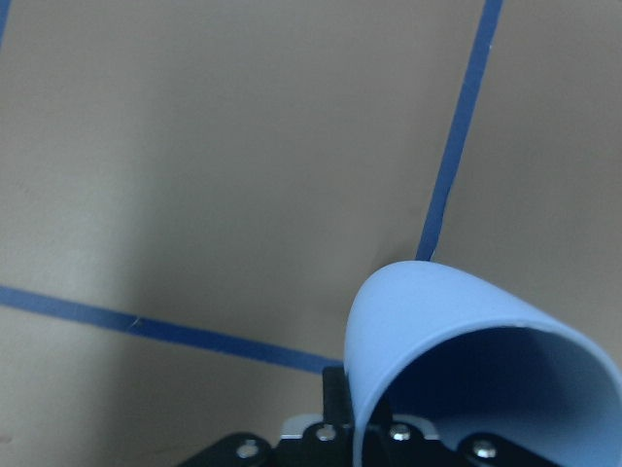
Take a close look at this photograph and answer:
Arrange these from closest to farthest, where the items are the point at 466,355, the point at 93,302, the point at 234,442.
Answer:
the point at 234,442 < the point at 466,355 < the point at 93,302

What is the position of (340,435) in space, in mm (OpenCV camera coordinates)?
(6, 51, 113)

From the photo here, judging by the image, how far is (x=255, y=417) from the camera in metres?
0.234

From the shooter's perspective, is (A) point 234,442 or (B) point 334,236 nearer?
(A) point 234,442

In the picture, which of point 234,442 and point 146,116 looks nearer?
point 234,442

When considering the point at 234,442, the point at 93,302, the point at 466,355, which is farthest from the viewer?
the point at 93,302

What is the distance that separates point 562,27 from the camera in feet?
0.779

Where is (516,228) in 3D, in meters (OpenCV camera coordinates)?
(0.108, -0.002, 0.241)

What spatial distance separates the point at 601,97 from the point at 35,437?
0.344m

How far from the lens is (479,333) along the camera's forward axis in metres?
0.201

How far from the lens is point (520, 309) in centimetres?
16.2

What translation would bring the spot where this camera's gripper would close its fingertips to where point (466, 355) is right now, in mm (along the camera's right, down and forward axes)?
(57, -3, 43)

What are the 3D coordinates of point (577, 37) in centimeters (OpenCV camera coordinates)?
(14.0, -10.4, 23.8)

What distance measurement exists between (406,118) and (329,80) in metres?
0.044

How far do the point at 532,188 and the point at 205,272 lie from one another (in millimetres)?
178

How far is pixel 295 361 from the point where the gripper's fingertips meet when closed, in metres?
0.077

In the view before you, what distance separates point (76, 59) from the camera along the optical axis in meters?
0.216

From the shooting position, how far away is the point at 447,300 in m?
0.160

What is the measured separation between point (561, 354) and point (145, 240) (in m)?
0.188

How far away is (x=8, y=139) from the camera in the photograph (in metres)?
0.216

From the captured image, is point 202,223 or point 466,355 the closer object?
point 466,355

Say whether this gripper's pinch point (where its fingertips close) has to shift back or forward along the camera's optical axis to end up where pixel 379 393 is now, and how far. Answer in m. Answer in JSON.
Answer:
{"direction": "back", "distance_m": 0.039}

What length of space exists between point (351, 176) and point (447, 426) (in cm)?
12.3

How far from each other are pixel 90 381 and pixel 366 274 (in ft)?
0.492

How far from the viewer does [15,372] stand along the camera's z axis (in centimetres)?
22.2

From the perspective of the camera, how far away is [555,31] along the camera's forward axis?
0.778ft

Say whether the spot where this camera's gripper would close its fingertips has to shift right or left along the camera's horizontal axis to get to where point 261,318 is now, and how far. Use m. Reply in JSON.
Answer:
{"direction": "left", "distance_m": 0.039}
